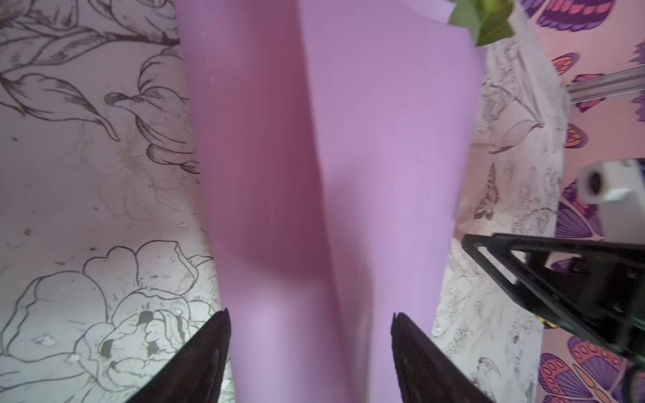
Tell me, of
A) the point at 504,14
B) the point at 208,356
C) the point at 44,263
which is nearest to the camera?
the point at 208,356

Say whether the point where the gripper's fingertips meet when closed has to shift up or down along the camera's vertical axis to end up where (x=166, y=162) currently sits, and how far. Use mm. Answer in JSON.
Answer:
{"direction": "up", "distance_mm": 68}

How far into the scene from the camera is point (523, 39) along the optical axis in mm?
371

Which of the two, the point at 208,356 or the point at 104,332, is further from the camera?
the point at 104,332

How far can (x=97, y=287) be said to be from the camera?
11.0 centimetres

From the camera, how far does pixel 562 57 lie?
0.481 meters

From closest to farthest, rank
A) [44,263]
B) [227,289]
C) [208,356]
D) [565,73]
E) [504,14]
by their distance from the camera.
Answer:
[208,356], [44,263], [227,289], [504,14], [565,73]

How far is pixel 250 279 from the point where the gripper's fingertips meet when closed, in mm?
64

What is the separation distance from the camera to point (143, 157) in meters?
0.117

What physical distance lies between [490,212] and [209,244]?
385 millimetres

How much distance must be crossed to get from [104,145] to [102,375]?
107 millimetres

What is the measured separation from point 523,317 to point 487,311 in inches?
6.57

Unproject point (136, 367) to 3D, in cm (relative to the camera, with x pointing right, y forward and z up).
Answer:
(-9.2, 12.0, -8.5)

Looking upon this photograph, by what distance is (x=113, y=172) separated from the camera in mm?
111

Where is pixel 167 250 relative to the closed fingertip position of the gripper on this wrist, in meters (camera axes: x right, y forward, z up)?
(-0.077, 0.031, 0.023)

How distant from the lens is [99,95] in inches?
4.24

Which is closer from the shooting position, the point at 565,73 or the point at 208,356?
the point at 208,356

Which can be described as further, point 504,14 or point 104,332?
point 504,14

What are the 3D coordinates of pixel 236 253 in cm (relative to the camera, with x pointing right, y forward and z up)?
(-4.6, 14.2, -3.3)

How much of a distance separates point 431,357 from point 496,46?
1.380ft

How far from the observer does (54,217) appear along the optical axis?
0.102 meters

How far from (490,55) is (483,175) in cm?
15.6

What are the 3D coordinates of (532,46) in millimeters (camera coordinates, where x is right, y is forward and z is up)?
(387, 392, 244)

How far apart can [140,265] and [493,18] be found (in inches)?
14.56

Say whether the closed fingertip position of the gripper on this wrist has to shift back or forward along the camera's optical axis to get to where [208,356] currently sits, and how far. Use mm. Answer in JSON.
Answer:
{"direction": "back", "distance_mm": 18}

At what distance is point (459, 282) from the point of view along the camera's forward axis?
295 millimetres

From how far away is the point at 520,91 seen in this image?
1.234ft
